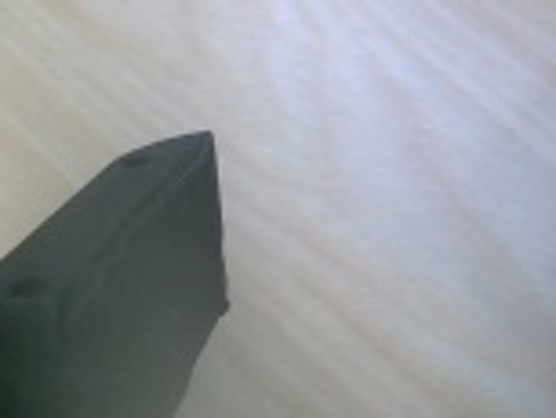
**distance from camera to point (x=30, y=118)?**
179 mm

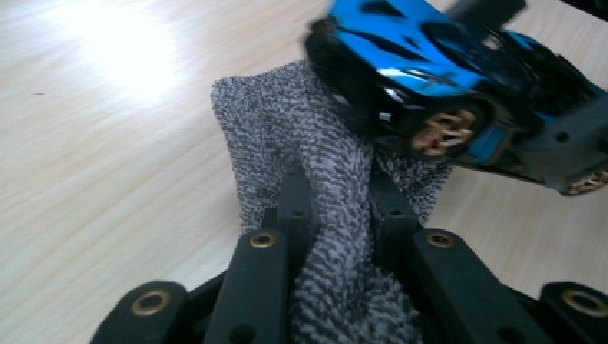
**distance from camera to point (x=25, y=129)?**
176 mm

